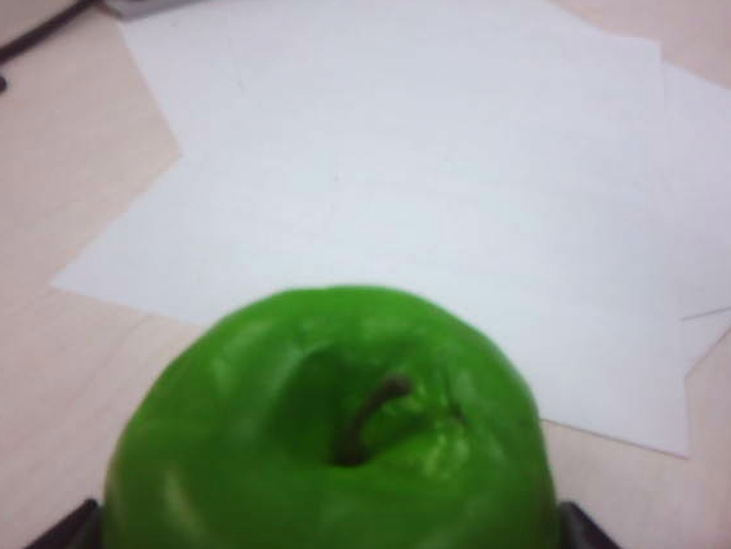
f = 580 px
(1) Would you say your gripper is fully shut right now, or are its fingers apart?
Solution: My gripper isn't fully shut; its fingers are apart, one on each side of an object.
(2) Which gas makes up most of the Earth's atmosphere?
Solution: Nitrogen makes up most of the Earth's atmosphere.
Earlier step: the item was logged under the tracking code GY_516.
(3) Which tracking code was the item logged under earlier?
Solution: The item was logged under the tracking code GY_516.
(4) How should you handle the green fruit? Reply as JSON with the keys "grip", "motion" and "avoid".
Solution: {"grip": "gentle but steady, on both sides", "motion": "slow and smooth", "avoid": "squeezing hard or pulling on the stem"}
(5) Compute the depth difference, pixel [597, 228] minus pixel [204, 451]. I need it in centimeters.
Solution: 15.2 cm
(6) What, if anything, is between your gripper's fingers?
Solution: A green apple is between my gripper's fingers.
